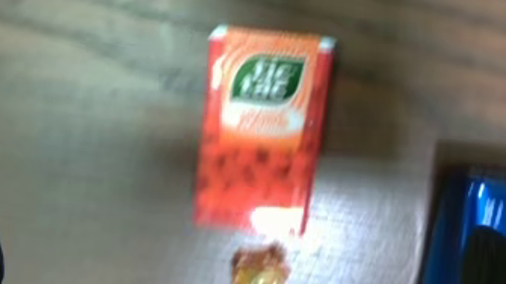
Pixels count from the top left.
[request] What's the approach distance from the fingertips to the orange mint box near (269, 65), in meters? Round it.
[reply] 0.07
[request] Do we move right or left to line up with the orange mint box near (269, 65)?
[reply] right
